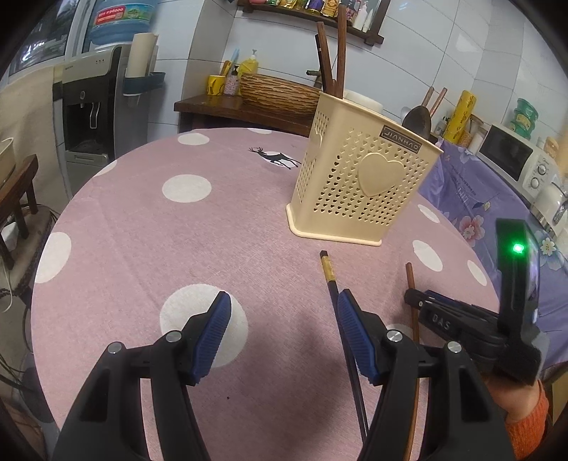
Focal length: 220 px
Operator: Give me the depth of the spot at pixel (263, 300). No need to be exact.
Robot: roughly 7 inches
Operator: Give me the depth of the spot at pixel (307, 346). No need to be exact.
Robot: roughly 6 inches
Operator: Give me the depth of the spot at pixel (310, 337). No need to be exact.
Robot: roughly 6 inches
